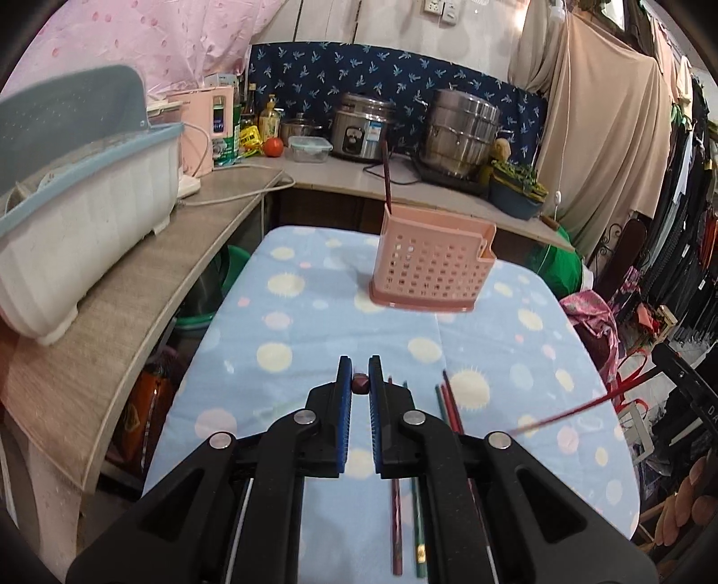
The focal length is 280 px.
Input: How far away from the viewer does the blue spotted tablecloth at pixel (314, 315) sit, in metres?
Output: 0.394 metres
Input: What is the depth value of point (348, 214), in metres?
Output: 0.900 metres
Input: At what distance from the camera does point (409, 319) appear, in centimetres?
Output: 41.7 centimetres
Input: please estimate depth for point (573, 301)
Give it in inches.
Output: 37.0 inches
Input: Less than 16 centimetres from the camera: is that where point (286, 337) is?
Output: no
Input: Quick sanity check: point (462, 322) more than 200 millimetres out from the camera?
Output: yes
